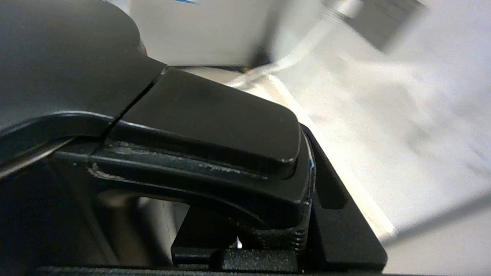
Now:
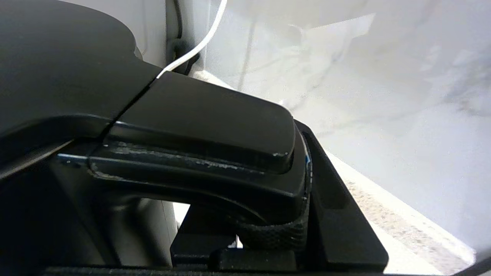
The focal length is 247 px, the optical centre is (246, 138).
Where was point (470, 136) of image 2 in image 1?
[408, 160]
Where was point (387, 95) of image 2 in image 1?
[375, 125]
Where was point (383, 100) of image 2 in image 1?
[372, 127]
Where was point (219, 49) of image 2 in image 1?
[285, 64]
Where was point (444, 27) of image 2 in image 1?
[409, 100]
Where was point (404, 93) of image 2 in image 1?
[383, 127]
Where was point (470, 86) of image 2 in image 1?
[413, 133]
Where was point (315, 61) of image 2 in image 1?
[342, 93]
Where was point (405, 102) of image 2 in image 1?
[383, 132]
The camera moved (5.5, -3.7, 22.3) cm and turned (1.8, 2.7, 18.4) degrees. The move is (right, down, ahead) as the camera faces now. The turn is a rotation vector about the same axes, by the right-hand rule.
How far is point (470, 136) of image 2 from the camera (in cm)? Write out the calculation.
In image 1: (408, 160)
Lens distortion: small
With the camera's turn undone = (408, 160) rotated by (-1.8, -2.7, -18.4) degrees = (392, 118)
Shift in x = 392 - 470 = -78 px
Pixels from centre = 392 - 246 = 146 px
Depth = (focal length · move right - pixels from centre · move ahead) / shift = (247 · 5.5 - 146 · 22.3) / (-78) = (1358.5 - 3255.8) / (-78) = -1897.3 / (-78) = 24.3 cm
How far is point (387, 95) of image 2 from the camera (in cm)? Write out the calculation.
In image 1: (375, 125)
Lens distortion: small
With the camera's turn undone = (375, 125) rotated by (-1.8, -2.7, -18.4) degrees = (351, 96)
Shift in x = 351 - 387 = -36 px
Pixels from centre = 351 - 246 = 105 px
Depth = (focal length · move right - pixels from centre · move ahead) / shift = (247 · 5.5 - 105 · 22.3) / (-36) = (1358.5 - 2341.5) / (-36) = -983 / (-36) = 27.3 cm
